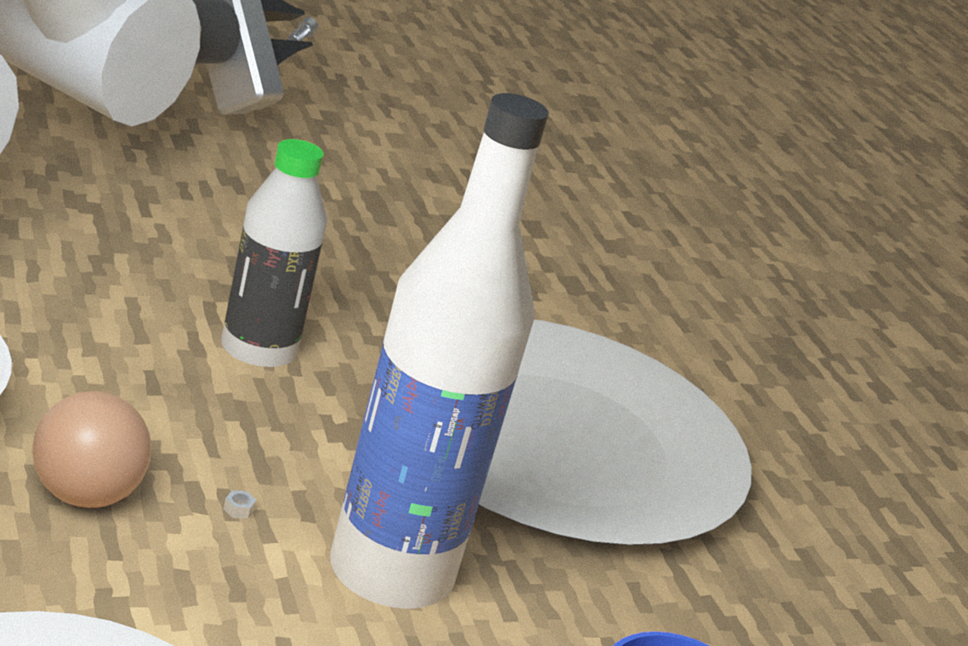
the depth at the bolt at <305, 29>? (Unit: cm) 144.4 cm.
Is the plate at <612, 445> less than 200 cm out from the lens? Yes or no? Yes.
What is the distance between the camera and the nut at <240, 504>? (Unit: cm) 98.5 cm.
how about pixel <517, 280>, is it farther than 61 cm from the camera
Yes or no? Yes.
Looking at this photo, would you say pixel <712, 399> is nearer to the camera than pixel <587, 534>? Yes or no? No.
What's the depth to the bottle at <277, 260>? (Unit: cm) 109.5 cm.
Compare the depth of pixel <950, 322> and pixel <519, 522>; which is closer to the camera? Pixel <519, 522>.
